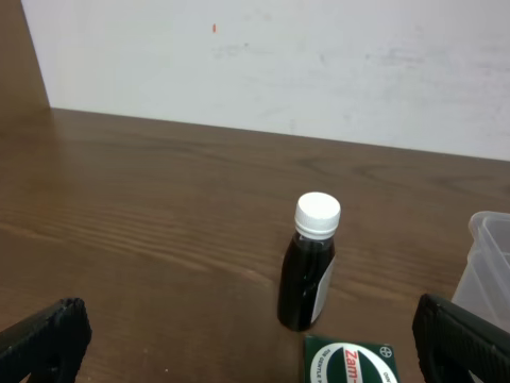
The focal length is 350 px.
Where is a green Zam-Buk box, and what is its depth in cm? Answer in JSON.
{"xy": [339, 362], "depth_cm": 22.8}
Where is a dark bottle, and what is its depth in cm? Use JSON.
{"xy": [310, 253], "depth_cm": 24.2}
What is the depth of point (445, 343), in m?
0.071
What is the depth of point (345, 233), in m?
0.387
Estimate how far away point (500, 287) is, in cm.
19.7
